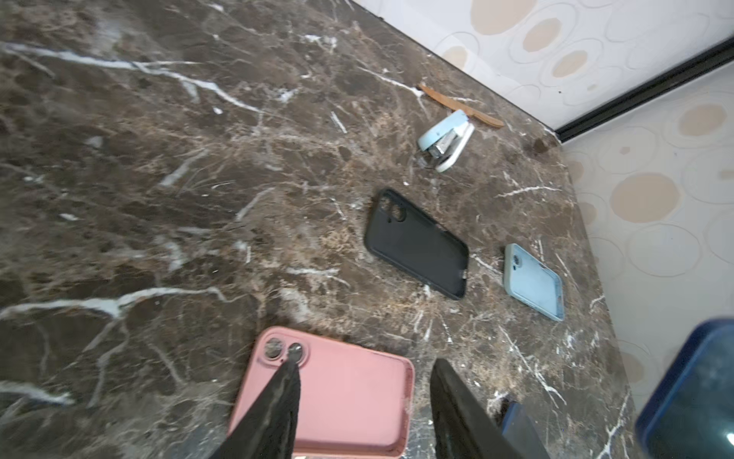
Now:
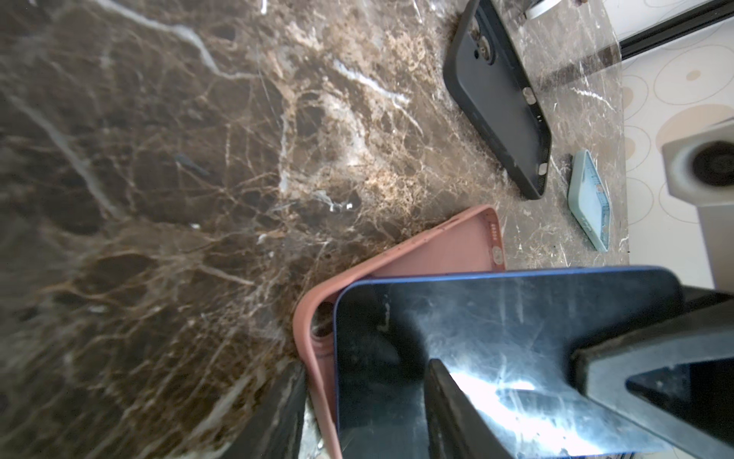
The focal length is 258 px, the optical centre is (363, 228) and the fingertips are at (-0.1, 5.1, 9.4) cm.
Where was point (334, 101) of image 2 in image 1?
[287, 290]
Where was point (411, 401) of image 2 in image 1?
out of view
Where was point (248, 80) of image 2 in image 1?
[240, 298]
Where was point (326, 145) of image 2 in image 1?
[283, 316]
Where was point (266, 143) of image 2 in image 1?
[249, 327]
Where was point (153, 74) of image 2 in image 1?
[198, 313]
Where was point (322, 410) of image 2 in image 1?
out of view
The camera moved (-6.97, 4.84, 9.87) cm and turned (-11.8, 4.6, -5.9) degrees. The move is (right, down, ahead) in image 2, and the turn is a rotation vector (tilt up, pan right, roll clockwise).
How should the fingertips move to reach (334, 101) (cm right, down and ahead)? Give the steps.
Same point in image 1: (287, 290)
Lens distortion: small, but non-square pixels can throw off triangulation
Depth ≈ 11.3 cm
Right of the camera ≈ -1.3 cm
Down from the camera ≈ -5.2 cm
From the fingertips = (right, down, depth) − fingertips = (-1.3, -5.2, 11.3) − (-0.1, 5.1, 9.4) = (-1.2, -10.3, 1.9) cm
If I closed now, would that point be between the fingertips? no
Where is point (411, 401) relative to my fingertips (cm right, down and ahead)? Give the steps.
Same point in image 1: out of view, so can't triangulate
Depth ≈ 9.9 cm
Right of the camera ≈ 1.8 cm
Down from the camera ≈ 6.2 cm
From the fingertips = (right, down, depth) − fingertips = (1.8, 6.2, 9.9) − (-0.1, 5.1, 9.4) = (1.9, 1.1, 0.5) cm
If I closed now, would that point be between the fingertips? maybe
